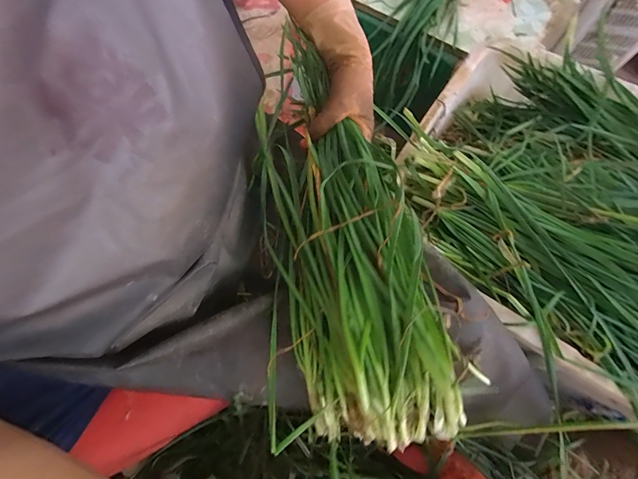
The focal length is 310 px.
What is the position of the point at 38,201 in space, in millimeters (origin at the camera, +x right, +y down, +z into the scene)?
(-153, -20, 172)

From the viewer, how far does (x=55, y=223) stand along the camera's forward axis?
7.19 inches

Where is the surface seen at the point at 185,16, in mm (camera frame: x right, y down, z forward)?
(-82, -136, 192)

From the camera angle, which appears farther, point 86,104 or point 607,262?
point 607,262

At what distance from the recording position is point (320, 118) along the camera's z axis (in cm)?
37.3

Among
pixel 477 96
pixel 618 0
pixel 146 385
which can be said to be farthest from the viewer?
pixel 618 0

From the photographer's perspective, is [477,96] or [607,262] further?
[477,96]

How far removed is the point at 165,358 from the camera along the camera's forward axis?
361mm

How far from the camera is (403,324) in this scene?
0.270 meters

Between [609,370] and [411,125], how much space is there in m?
0.405

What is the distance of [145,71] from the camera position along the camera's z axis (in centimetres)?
18.7

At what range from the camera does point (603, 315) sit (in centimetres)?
39.2

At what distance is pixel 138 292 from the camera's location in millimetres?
248

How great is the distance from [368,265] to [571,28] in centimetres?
53.1

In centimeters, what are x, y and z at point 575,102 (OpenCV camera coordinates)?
(44.6, -23.7, 54.6)

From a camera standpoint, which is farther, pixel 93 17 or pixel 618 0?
pixel 618 0

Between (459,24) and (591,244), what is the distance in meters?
0.563

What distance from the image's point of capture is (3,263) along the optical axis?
0.558 ft

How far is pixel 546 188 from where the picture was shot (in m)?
0.478

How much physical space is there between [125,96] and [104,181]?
2.11 inches

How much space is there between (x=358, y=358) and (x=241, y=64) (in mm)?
253

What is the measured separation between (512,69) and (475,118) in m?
0.096

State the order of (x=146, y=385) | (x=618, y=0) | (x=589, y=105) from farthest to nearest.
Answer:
1. (x=618, y=0)
2. (x=589, y=105)
3. (x=146, y=385)
